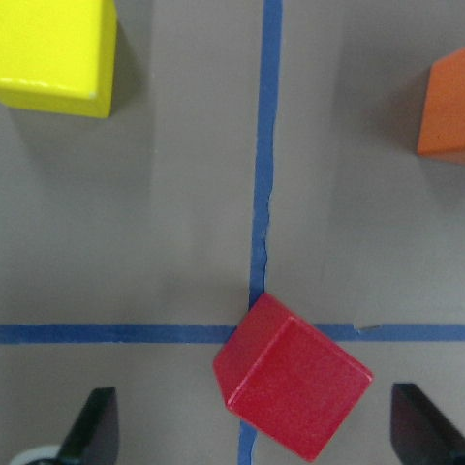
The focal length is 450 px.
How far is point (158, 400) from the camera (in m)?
0.255
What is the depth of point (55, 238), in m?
0.238
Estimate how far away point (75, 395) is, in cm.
24.8
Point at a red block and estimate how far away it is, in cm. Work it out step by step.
Location: (287, 378)
Edges: (230, 338), (342, 421)
Span in pixels = sqrt((342 - 230)**2 + (421 - 338)**2) = 139 px
True span ~ 7.1 cm
Distance from the camera = focal length * true span / span in pixels = 450 * 7.1 / 139 = 23.0 cm
